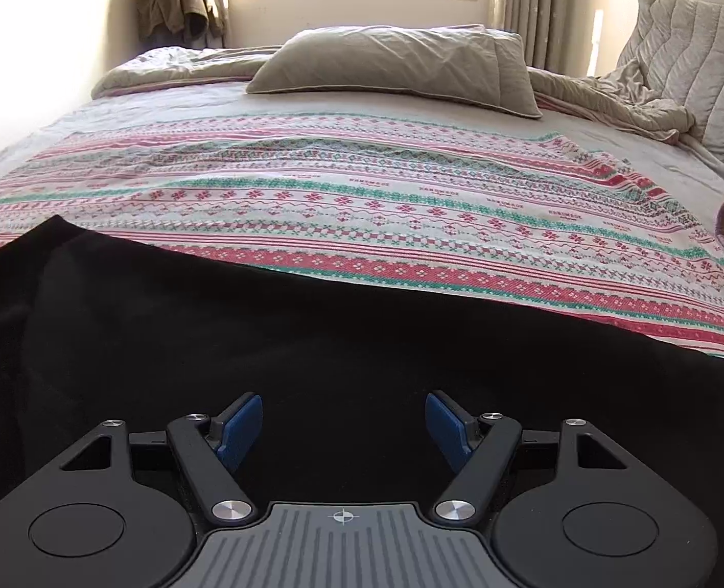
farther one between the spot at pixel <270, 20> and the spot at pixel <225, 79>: The spot at pixel <270, 20>.
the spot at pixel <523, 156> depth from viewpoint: 48 cm.
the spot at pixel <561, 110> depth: 83 cm.
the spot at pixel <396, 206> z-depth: 33 cm.
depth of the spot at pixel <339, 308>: 21 cm.
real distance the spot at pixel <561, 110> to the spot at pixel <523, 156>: 55 cm.
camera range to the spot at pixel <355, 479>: 14 cm.
